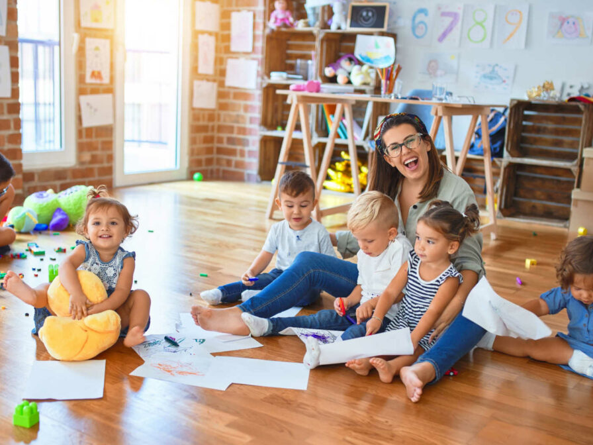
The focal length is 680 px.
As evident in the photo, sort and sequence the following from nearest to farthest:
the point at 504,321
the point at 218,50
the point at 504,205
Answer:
the point at 504,321
the point at 504,205
the point at 218,50

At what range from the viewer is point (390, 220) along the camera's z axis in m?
2.03

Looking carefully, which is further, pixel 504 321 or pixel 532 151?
pixel 532 151

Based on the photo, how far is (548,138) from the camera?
4.41 metres

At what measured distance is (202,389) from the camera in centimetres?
167

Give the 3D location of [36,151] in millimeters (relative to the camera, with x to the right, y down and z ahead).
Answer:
(-1631, -447, 4233)

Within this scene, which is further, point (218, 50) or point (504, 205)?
point (218, 50)

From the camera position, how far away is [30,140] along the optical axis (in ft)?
13.9

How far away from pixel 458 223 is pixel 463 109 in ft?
6.08

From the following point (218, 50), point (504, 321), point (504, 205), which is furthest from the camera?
point (218, 50)

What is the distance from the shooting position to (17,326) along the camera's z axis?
2054 millimetres

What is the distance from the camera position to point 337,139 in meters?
4.73

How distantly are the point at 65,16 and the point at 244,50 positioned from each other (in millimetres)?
1479

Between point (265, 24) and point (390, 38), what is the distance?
4.21 ft

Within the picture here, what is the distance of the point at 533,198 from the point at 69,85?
3131 mm

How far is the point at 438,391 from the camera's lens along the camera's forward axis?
1.76 m

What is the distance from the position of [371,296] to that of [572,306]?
1.86 ft

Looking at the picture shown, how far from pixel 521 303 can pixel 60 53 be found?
321cm

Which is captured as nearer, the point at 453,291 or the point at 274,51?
the point at 453,291

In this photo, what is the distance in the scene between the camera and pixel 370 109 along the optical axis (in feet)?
15.4

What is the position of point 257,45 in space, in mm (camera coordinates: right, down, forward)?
(-297, -1359, 5189)

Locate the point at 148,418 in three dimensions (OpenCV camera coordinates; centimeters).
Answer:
(-33, 44, 150)

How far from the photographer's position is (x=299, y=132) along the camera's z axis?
4.92 m
